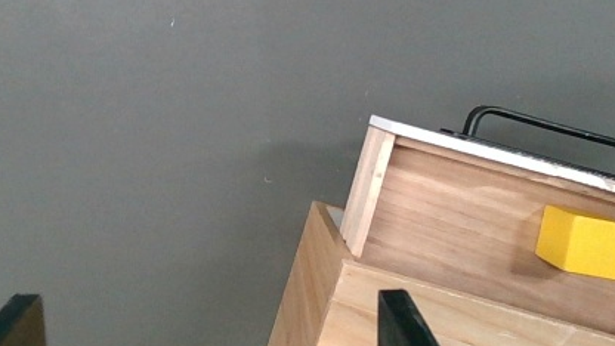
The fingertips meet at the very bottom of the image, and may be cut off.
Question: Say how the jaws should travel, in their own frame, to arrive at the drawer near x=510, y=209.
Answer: 9.7 inches right, 2.2 inches down, 13.9 inches forward

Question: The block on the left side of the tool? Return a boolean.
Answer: false

